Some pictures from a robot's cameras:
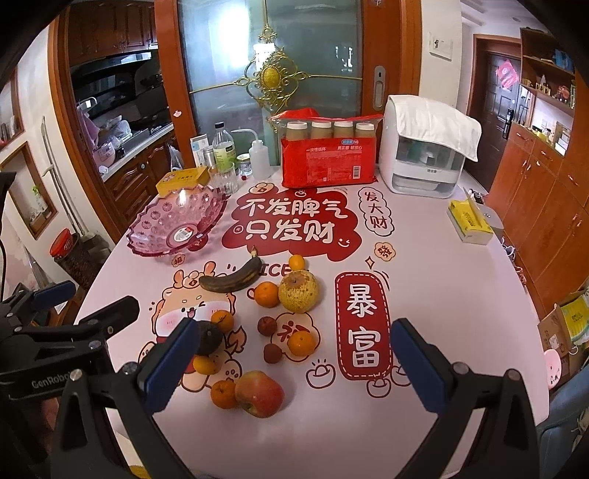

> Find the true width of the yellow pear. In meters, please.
0.069 m
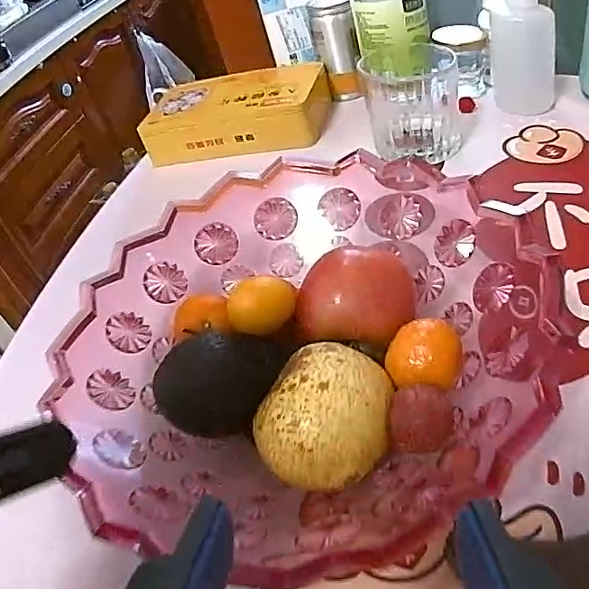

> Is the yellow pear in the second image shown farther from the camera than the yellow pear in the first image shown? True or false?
false
